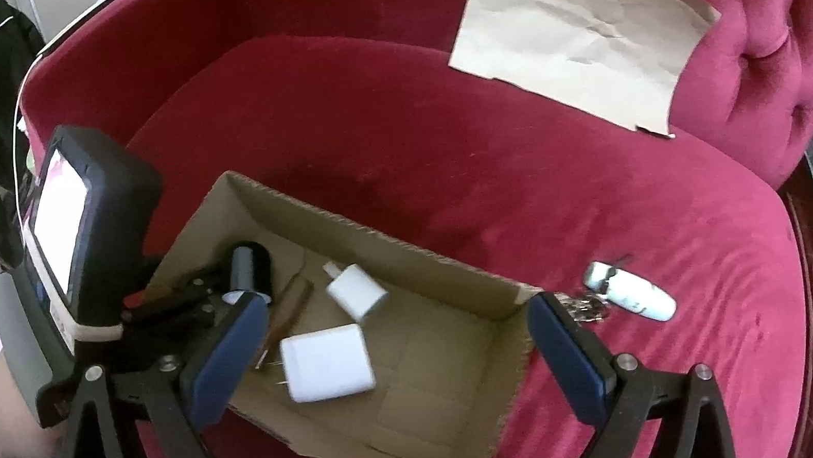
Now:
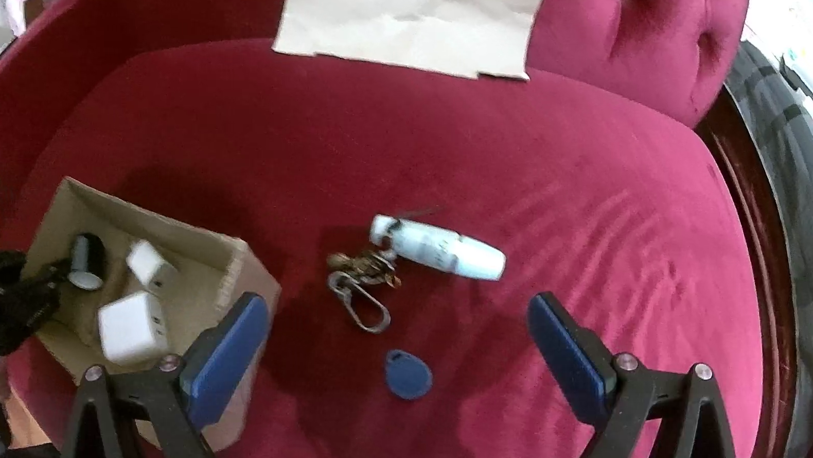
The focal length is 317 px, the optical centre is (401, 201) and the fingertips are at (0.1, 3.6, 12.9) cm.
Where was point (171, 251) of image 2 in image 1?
[378, 277]
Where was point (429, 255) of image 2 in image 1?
[630, 300]
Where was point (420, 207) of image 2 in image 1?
[614, 253]
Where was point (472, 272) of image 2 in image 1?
[652, 315]
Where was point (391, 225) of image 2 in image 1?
[609, 272]
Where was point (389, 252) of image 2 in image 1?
[604, 295]
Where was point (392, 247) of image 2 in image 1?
[607, 291]
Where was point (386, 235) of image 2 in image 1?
[605, 281]
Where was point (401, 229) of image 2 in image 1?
[614, 275]
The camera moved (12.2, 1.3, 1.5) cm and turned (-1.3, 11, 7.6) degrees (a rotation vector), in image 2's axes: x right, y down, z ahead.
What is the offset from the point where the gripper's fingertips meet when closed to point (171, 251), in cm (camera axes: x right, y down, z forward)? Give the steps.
Match in image 1: (378, 277)
Lens distortion: too large to triangulate
Depth ≈ 19.4 cm
Right of the camera ≈ -17.6 cm
Down from the camera ≈ 3.8 cm
Offset = (right, down, depth) − fingertips = (-17.6, 3.8, 19.4) − (0.1, 3.6, 12.9) = (-17.7, 0.2, 6.5) cm
If I closed now, would that point be between the fingertips? no
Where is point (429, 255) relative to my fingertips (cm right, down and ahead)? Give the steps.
Match in image 1: (630, 300)
Lens distortion: too large to triangulate
Depth ≈ 19.8 cm
Right of the camera = (x − centre x) × depth / focal length = (429 − 401) × 19.8 / 317 = 1.7 cm
Down from the camera = (y − centre y) × depth / focal length = (255 − 201) × 19.8 / 317 = 3.4 cm
Offset = (right, down, depth) − fingertips = (1.7, 3.4, 19.8) − (0.1, 3.6, 12.9) = (1.6, -0.2, 6.9) cm
If I closed now, would that point be between the fingertips? no
